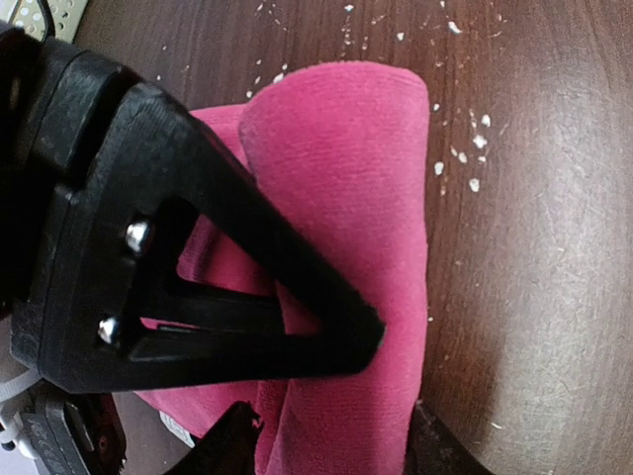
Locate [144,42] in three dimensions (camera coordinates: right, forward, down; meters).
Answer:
(-0.122, 0.174, -0.140)

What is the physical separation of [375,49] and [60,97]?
11.0 centimetres

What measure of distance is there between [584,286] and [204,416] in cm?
15.0

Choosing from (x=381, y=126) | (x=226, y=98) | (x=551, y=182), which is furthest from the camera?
(x=226, y=98)

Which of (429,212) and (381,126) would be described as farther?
(429,212)

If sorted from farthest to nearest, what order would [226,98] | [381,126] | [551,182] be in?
1. [226,98]
2. [551,182]
3. [381,126]

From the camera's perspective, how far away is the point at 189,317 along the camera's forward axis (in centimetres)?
9.6

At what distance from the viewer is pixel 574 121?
8.4 centimetres

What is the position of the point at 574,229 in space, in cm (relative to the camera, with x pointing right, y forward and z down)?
(8.0, 8.6, -0.6)

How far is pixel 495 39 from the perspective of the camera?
0.307 ft

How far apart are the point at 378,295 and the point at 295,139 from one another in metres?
0.042

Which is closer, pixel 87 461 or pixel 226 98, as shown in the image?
pixel 87 461

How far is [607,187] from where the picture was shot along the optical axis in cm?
8.0

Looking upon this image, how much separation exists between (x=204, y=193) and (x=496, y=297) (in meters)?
0.091

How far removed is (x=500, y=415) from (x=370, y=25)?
0.507ft

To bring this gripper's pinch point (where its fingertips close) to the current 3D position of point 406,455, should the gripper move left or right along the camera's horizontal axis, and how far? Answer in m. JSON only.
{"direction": "right", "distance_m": 0.022}

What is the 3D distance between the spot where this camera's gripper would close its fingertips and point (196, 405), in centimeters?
6.3

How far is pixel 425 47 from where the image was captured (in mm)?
104

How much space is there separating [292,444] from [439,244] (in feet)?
0.258

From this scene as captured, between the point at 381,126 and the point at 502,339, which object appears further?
the point at 502,339

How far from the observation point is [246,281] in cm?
11.4

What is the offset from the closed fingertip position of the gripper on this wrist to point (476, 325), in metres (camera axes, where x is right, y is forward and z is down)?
(0.049, 0.007, -0.028)

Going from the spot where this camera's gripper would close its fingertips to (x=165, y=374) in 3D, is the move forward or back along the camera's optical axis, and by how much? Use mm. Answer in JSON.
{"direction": "back", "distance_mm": 32}

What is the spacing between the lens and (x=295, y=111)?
6.9cm

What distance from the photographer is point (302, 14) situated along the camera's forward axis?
125 mm

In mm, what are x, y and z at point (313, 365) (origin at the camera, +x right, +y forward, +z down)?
(-3, 77, 28)

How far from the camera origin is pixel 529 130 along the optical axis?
91mm
